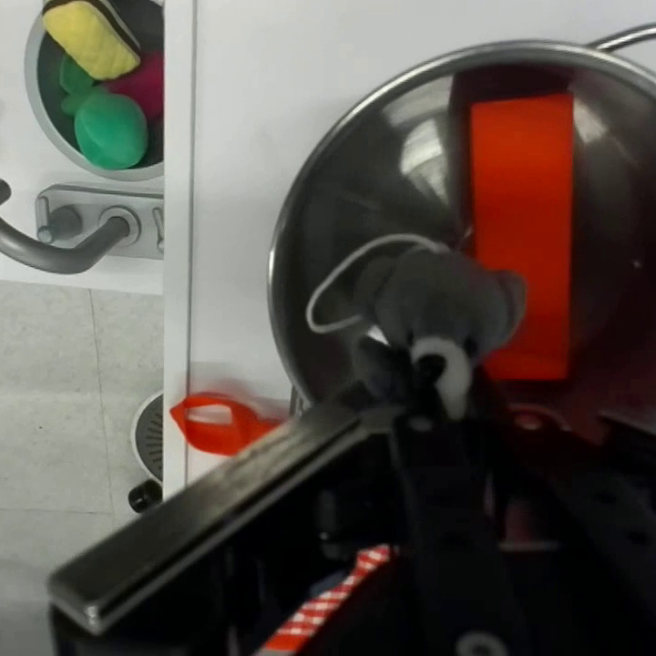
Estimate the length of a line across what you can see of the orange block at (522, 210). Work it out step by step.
Real size ≈ 8.4 cm
Edge pixels: (522, 97), (522, 380)
Size in the image = 380 - 97 = 283 px
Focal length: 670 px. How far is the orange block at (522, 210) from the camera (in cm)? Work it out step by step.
Distance from the camera = focal length × real size / size in the image = 670 × 8.4 / 283 = 19.9 cm
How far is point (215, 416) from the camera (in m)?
0.247
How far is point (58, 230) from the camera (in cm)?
58.7
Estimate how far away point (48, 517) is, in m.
1.329
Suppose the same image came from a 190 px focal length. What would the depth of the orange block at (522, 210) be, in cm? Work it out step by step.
Distance from the camera = focal length × real size / size in the image = 190 × 8.4 / 283 = 5.6 cm
